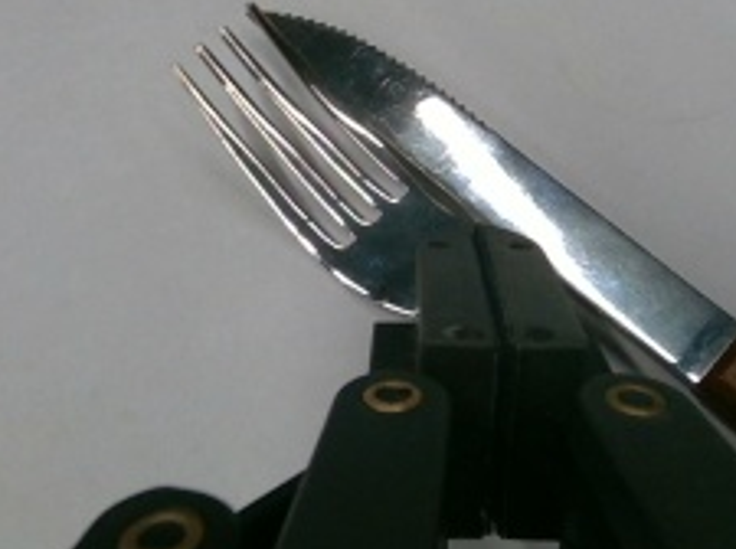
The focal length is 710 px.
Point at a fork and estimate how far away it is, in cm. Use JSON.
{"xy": [361, 230], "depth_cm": 11.2}
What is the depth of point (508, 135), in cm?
12.9
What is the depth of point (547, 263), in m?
0.09
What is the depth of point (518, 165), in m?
0.10
